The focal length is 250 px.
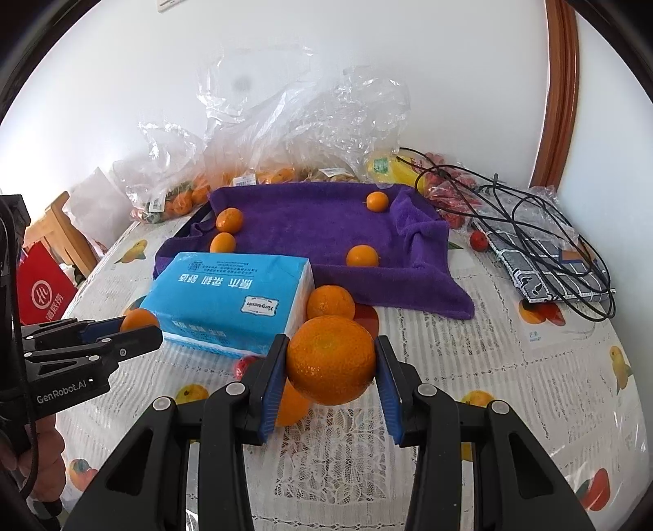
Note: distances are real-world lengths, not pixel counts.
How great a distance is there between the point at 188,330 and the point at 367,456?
17.4cm

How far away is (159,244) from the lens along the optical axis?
1.189 ft

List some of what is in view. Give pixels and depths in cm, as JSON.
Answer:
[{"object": "loose orange", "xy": [291, 402], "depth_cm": 15.1}]

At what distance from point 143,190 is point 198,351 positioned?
1.151ft

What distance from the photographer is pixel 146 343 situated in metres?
0.135

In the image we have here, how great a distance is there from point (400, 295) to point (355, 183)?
222 millimetres

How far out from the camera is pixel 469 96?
0.348 m

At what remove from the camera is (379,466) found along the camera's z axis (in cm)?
13.9

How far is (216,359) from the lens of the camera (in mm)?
211

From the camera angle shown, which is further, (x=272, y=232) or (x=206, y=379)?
(x=272, y=232)

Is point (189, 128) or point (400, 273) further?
point (189, 128)

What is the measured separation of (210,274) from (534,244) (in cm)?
41.6

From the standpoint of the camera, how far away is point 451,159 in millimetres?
413

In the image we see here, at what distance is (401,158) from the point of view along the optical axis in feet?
1.391

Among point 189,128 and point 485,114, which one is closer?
point 485,114

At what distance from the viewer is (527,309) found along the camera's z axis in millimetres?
220

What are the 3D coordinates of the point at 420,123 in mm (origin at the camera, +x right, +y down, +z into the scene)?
(180, -310, 413)

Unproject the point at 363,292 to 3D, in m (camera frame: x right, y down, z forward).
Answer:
(0.031, 0.014, 0.243)
